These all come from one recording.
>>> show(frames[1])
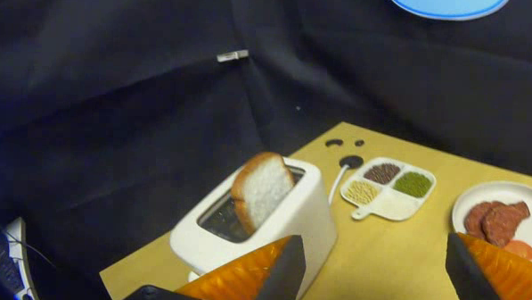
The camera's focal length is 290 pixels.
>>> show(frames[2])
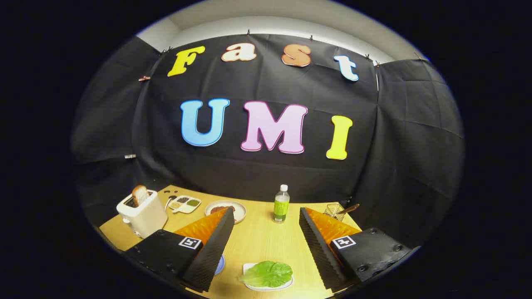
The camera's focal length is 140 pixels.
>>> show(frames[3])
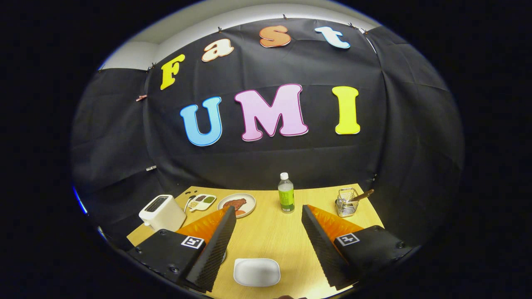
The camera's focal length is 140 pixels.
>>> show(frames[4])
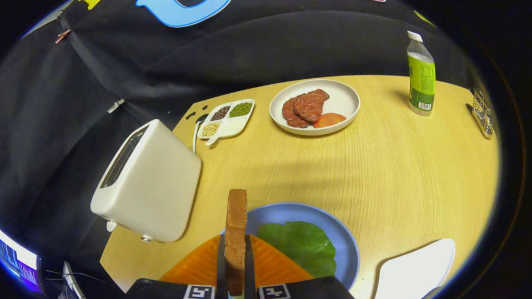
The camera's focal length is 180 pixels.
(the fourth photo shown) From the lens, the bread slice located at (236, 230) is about one hundred thirteen millimetres away.
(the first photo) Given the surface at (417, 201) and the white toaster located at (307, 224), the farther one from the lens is the surface at (417, 201).
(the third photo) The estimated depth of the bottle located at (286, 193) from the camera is four hundred ninety-three millimetres.
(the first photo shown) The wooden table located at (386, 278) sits three hundred sixty millimetres from the camera.
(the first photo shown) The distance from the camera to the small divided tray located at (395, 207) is four hundred sixty-two millimetres.
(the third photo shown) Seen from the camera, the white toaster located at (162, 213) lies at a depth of three hundred eighty-one millimetres.
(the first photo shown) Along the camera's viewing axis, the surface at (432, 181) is four hundred eighty-eight millimetres out.
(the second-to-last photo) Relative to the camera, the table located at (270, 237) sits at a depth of four hundred eleven millimetres.
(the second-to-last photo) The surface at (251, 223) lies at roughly four hundred ninety-nine millimetres from the camera.
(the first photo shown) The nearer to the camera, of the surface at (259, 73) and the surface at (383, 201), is the surface at (383, 201).
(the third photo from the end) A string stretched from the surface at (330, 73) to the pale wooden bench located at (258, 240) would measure one thousand one hundred sixty-nine millimetres.
